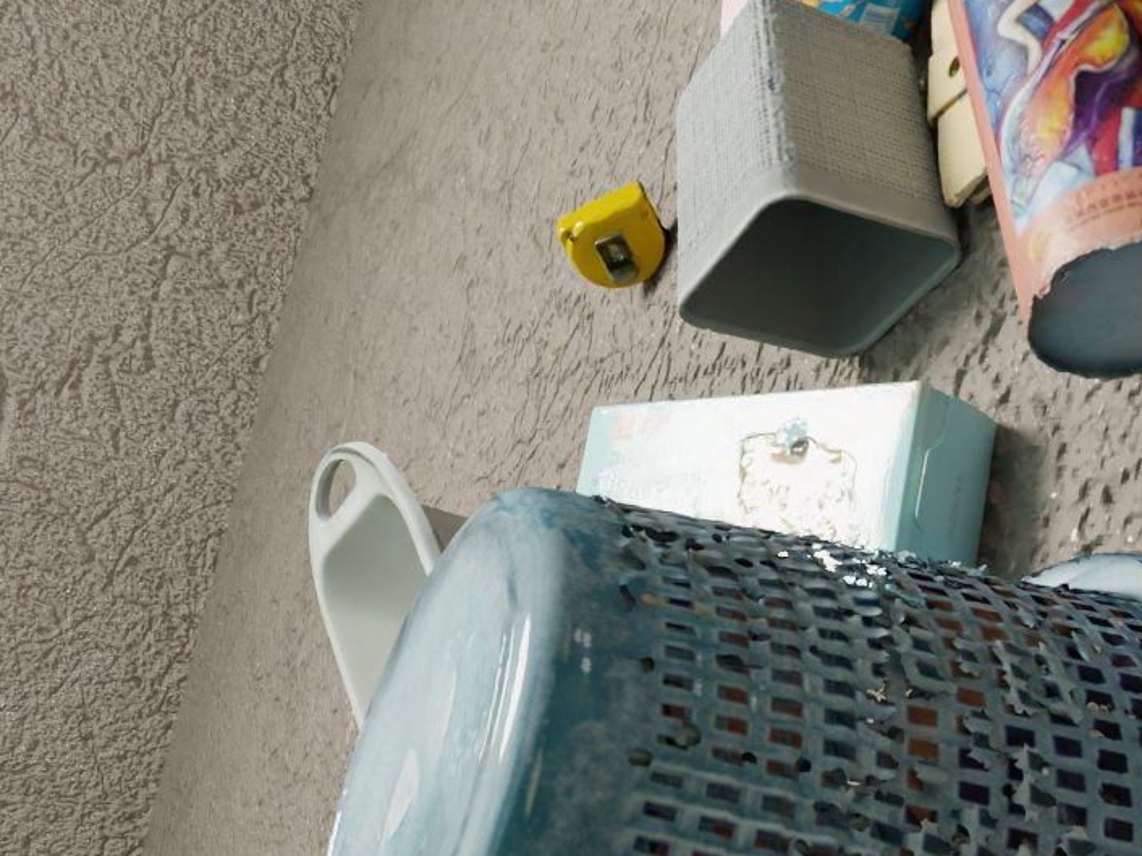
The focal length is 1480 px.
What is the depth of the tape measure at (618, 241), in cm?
87.2
